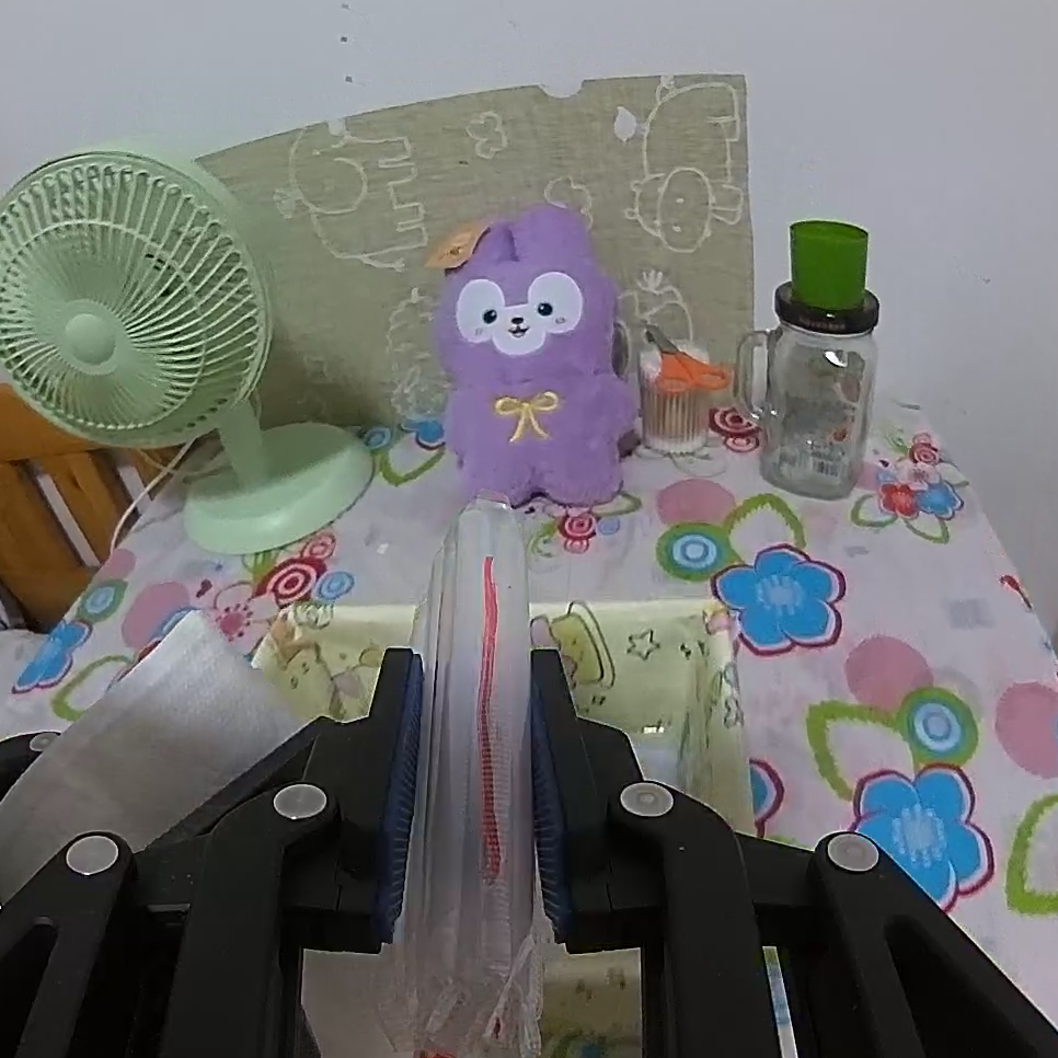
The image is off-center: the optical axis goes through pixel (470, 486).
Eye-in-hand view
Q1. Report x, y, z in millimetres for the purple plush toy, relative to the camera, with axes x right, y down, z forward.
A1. (48, -59, 460)

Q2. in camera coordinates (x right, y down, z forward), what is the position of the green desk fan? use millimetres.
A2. (-204, -116, 351)

